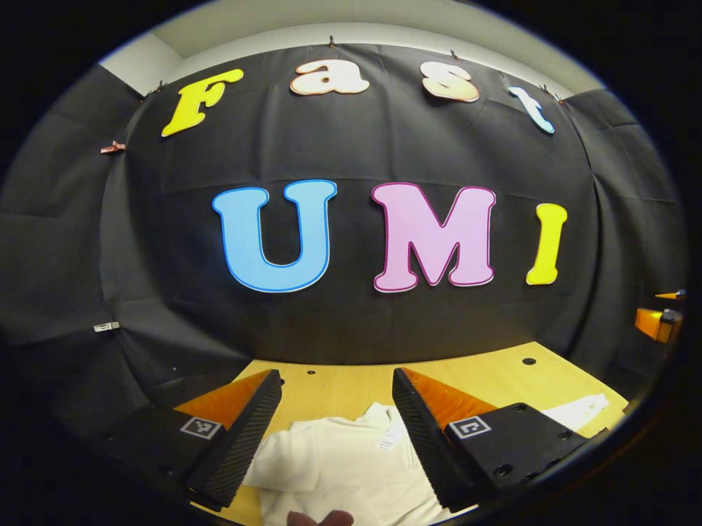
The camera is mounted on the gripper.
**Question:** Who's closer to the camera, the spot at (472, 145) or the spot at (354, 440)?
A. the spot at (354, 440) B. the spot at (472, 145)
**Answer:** A.

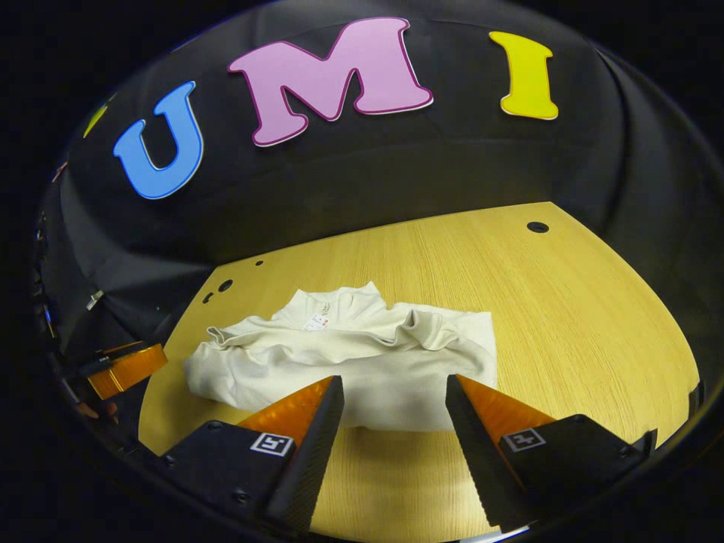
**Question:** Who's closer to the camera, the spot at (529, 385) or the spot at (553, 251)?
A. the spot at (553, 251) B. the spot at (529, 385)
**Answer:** B.

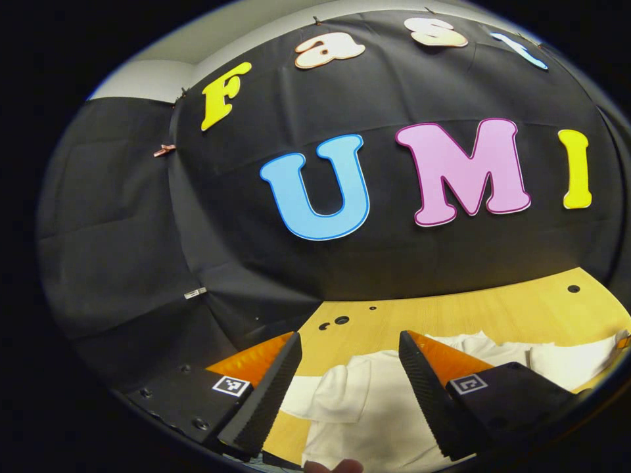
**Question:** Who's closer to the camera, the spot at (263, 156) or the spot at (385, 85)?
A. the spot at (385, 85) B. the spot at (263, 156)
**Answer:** A.

